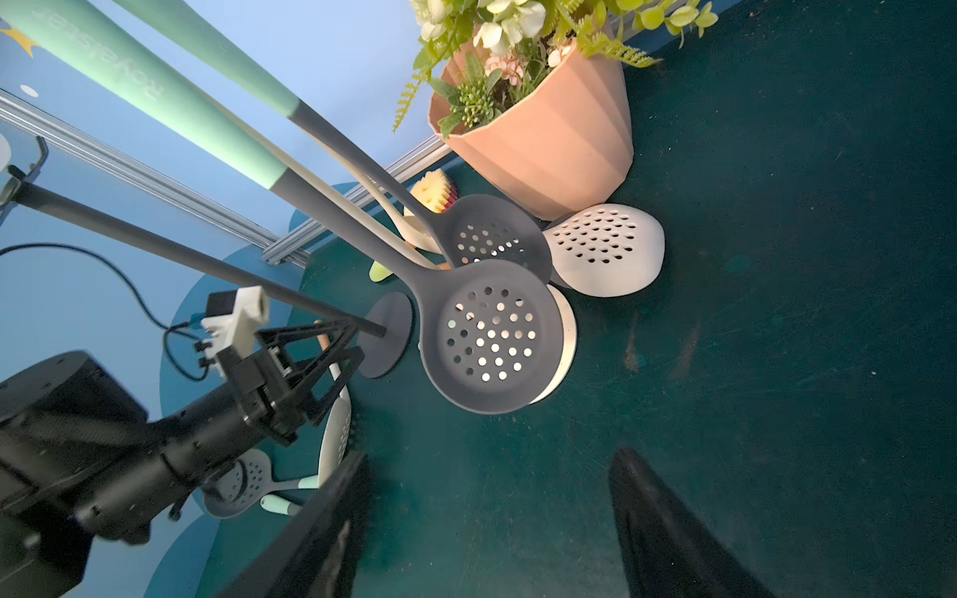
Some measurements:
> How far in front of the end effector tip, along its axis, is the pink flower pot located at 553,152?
The pink flower pot located at 553,152 is 274 millimetres ahead.
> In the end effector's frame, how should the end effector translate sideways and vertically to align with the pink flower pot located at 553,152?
The alignment correction needed for the pink flower pot located at 553,152 in the end effector's frame is 63 millimetres to the right and 46 millimetres up.
